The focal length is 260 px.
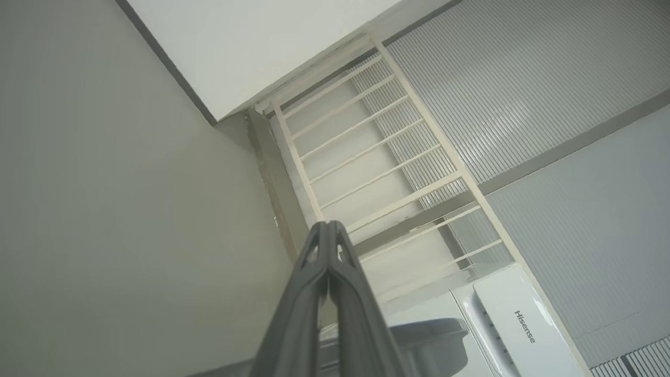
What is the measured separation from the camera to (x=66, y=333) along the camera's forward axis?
0.451 m

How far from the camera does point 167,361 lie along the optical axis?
0.597 m

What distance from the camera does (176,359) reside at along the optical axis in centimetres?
61.8
